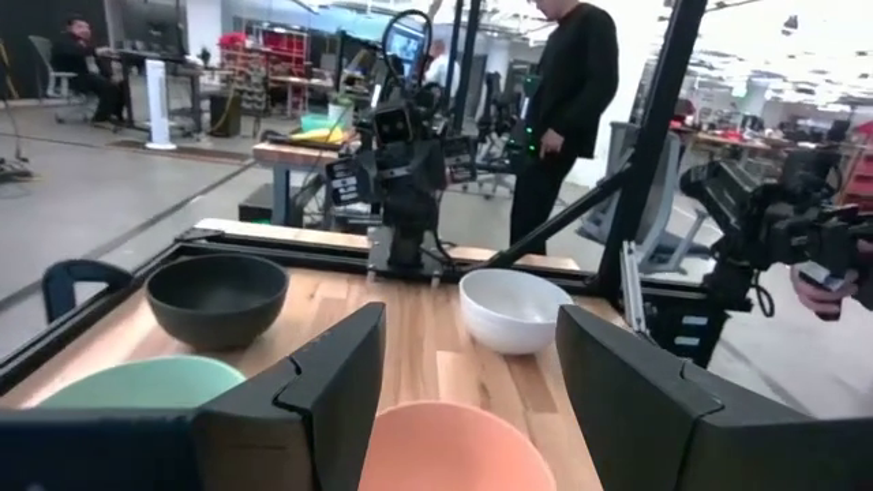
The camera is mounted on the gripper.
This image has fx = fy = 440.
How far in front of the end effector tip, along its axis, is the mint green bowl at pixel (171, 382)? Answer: 212 millimetres
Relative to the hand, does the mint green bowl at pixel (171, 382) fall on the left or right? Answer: Left
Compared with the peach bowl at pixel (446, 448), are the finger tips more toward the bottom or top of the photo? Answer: Top
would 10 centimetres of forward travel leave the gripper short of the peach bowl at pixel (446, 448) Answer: Yes
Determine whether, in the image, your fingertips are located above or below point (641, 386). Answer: Above
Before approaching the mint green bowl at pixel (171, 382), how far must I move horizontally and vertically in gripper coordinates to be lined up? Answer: Left by 238 millimetres; down by 176 millimetres
